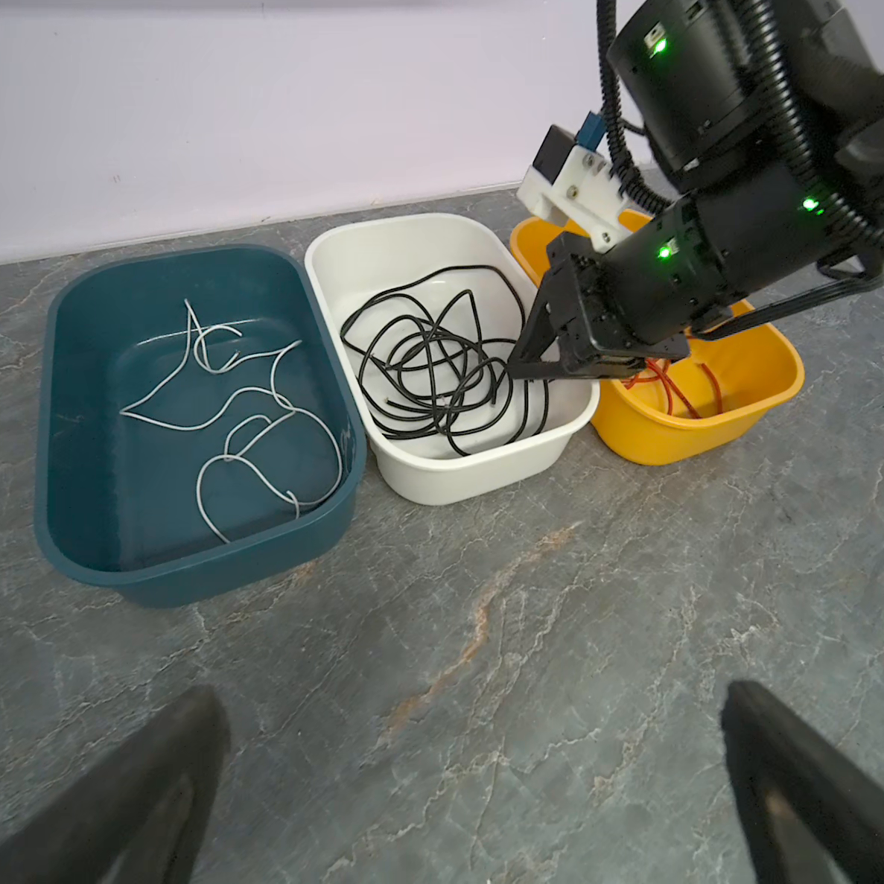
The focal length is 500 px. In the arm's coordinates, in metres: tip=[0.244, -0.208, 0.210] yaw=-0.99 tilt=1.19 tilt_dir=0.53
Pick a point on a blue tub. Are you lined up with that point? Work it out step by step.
Blue tub: at (123, 535)
Going straight down, the gripper lands at: (410, 831)
Offset right in the image ≈ -0.182 m
Offset up in the image ≈ 0.134 m
Image right, in the arm's axes = (cos(yaw), sin(yaw)) = (cos(-0.99), sin(-0.99)) = (0.549, -0.836)
Image up, in the arm's axes = (-sin(yaw), cos(yaw)) = (0.836, 0.549)
Move = offset right × image right + offset up × image up = -0.182 × (0.549, -0.836) + 0.134 × (0.836, 0.549) = (0.012, 0.226) m
New position = tip + move = (0.244, -0.208) + (0.012, 0.226) = (0.256, 0.018) m
Distance to move = √(0.012² + 0.226²) = 0.226 m
Lined up (within 0.02 m)? 0.226 ≥ 0.02, so no
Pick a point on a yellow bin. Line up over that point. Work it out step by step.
Yellow bin: at (759, 370)
Going straight down, the gripper lands at: (410, 831)
Offset right in the image ≈ 0.266 m
Offset up in the image ≈ 0.279 m
Image right, in the arm's axes = (cos(yaw), sin(yaw)) = (cos(-0.99), sin(-0.99)) = (0.549, -0.836)
Image up, in the arm's axes = (-sin(yaw), cos(yaw)) = (0.836, 0.549)
Move = offset right × image right + offset up × image up = 0.266 × (0.549, -0.836) + 0.279 × (0.836, 0.549) = (0.379, -0.069) m
New position = tip + move = (0.244, -0.208) + (0.379, -0.069) = (0.623, -0.277) m
Distance to move = √(0.379² + (-0.069)²) = 0.385 m
Already lined up (within 0.02 m)? 0.385 ≥ 0.02, so no
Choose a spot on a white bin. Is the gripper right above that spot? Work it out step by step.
White bin: at (376, 255)
Going straight down, the gripper lands at: (410, 831)
Offset right in the image ≈ -0.053 m
Offset up in the image ≈ 0.369 m
Image right, in the arm's axes = (cos(yaw), sin(yaw)) = (cos(-0.99), sin(-0.99)) = (0.549, -0.836)
Image up, in the arm's axes = (-sin(yaw), cos(yaw)) = (0.836, 0.549)
Move = offset right × image right + offset up × image up = -0.053 × (0.549, -0.836) + 0.369 × (0.836, 0.549) = (0.279, 0.247) m
New position = tip + move = (0.244, -0.208) + (0.279, 0.247) = (0.523, 0.039) m
Distance to move = √(0.279² + 0.247²) = 0.373 m
Lined up (within 0.02 m)? 0.373 ≥ 0.02, so no
